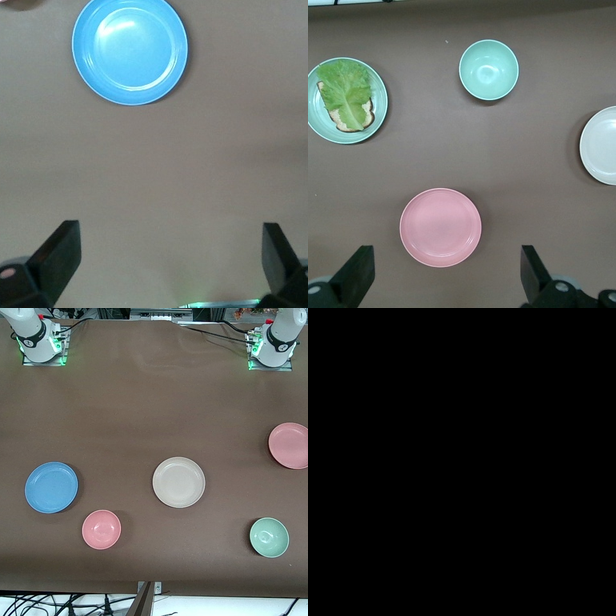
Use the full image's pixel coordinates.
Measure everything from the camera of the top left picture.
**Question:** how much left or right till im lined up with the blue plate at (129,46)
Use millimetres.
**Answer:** left: 100

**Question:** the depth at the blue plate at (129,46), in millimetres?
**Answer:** 548

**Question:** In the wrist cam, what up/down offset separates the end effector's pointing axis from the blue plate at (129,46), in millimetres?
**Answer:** up: 140

